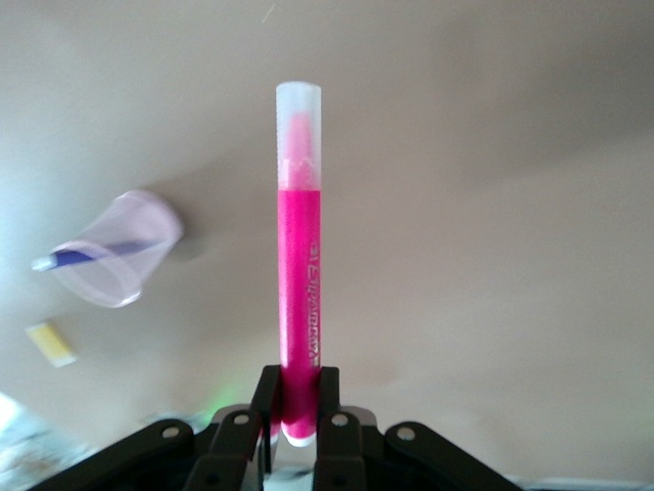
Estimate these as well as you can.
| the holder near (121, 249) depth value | 15.3 inches |
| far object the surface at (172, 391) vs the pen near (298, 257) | the surface at (172, 391) |
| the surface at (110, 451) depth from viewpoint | 4.0 inches |
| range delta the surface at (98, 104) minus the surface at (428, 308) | -2.8 inches |
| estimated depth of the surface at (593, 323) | 16.0 inches |
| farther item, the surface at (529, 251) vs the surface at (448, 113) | the surface at (529, 251) |
